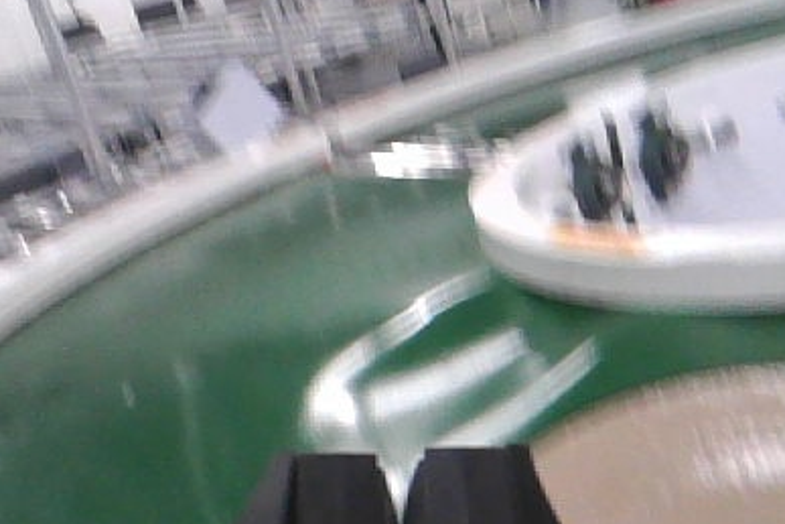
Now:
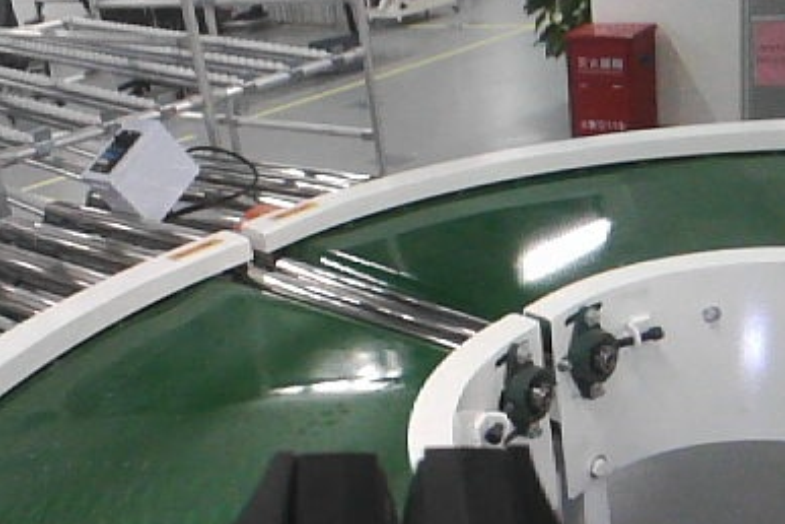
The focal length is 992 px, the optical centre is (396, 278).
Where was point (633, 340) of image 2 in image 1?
[706, 139]
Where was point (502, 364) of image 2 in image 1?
[566, 159]
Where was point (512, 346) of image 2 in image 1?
[577, 143]
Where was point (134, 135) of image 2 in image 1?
[217, 78]
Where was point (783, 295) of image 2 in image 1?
out of view
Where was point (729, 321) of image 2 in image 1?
out of view
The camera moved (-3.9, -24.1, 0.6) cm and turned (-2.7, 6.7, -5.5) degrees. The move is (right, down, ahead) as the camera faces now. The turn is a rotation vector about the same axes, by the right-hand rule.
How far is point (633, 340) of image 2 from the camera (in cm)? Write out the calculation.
In image 1: (706, 139)
Lens distortion: small
Corrected for the turn = (706, 139) rotated by (2.7, -6.7, 5.5) degrees = (598, 120)
Parallax in y = 120 − 340 = -220 px
Pixels from centre = 120 − 278 = -158 px
Depth = (focal length × move down − pixels from centre × move ahead) / parallax = (992 × (-24.1) − (-158) × 0.6) / (-220) = (-23907.2 − (-94.8)) / (-220) = -23812.4 / (-220) = 108.2 cm
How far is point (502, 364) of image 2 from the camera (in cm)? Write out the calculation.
In image 1: (566, 159)
Lens distortion: small
Corrected for the turn = (566, 159) rotated by (2.7, -6.7, 5.5) degrees = (462, 124)
Parallax in y = 124 − 364 = -240 px
Pixels from centre = 124 − 278 = -154 px
Depth = (focal length × move down − pixels from centre × move ahead) / parallax = (992 × (-24.1) − (-154) × 0.6) / (-240) = (-23907.2 − (-92.4)) / (-240) = -23814.8 / (-240) = 99.2 cm
